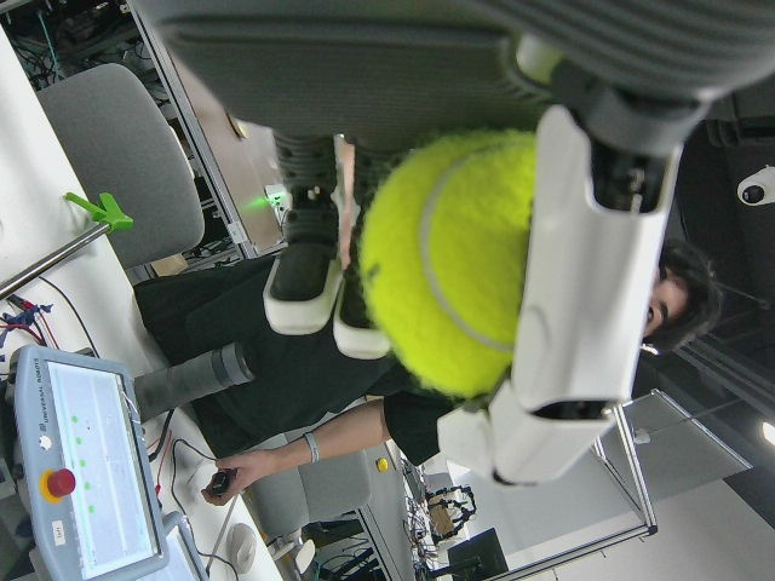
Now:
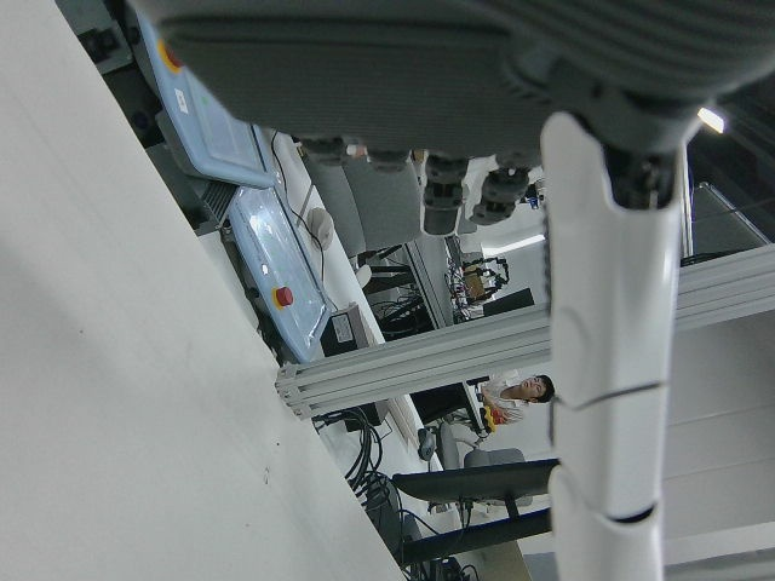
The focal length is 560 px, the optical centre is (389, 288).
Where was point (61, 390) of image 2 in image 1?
out of view
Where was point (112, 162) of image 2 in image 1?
out of view
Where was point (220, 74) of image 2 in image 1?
on the gripper
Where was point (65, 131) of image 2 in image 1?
out of view
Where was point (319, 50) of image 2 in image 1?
on the gripper
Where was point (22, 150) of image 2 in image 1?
out of view
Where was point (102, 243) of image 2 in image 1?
out of view
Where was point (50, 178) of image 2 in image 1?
out of view
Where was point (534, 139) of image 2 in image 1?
on the gripper
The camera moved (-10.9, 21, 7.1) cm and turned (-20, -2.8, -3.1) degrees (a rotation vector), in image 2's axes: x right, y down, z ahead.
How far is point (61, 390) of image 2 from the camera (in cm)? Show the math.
Match in image 1: out of view, so can't triangulate
Depth by eye ≈ 36.8 cm
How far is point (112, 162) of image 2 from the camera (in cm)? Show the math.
Match in image 1: out of view, so can't triangulate
Depth by eye ≈ 48.1 cm
